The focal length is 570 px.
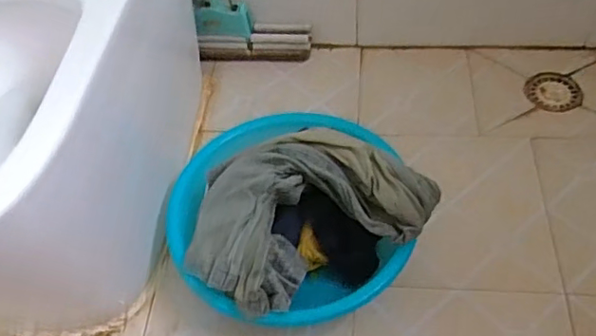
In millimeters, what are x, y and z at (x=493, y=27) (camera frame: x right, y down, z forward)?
(383, -276, 1110)

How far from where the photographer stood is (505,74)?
111.7cm

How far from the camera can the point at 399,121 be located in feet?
3.426

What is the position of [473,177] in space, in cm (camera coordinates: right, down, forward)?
(29.2, 1.5, 94.7)

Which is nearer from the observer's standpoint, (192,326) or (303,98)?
(192,326)

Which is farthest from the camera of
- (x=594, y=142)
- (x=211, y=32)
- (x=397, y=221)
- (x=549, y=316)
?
(x=211, y=32)

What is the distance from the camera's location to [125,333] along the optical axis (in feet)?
2.745

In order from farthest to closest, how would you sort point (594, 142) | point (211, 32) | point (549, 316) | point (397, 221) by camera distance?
point (211, 32) > point (594, 142) > point (549, 316) > point (397, 221)

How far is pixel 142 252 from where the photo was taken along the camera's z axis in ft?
2.820

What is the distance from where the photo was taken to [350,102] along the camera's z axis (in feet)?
3.611

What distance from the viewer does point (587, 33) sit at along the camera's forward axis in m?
1.135

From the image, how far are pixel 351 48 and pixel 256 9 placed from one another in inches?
8.52

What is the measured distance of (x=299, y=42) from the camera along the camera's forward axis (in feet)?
3.755

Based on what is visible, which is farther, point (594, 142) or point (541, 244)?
point (594, 142)

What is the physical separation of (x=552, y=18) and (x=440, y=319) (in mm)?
651

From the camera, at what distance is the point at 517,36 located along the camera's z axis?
1.126m

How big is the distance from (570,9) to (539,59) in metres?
0.116

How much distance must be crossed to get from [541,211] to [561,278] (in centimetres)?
12.1

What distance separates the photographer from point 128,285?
2.799 feet

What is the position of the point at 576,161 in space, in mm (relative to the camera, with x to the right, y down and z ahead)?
(484, -11, 985)

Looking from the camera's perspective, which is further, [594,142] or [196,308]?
[594,142]

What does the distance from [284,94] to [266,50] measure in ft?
0.334

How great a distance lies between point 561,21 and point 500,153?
1.098 feet
